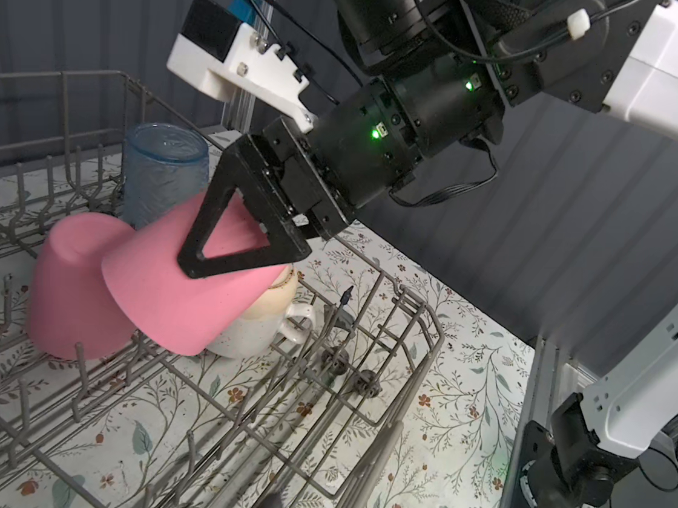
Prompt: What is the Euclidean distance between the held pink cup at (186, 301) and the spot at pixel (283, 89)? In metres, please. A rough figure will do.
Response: About 0.14 m apart.

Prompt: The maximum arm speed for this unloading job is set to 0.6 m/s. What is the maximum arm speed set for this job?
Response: 0.6 m/s.

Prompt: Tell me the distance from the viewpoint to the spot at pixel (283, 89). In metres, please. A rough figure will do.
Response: It's 0.27 m away.

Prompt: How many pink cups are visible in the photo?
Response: There are two pink cups visible.

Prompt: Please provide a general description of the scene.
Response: A black robotic gripper is holding a cup above a metal wire dish rack that contains other drinkware. The rack rests on a surface with a floral pattern, and dark grey panels form the background. Part of another robotic arm is visible at the lower right.

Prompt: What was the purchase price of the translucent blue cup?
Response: The photo cannot show that.

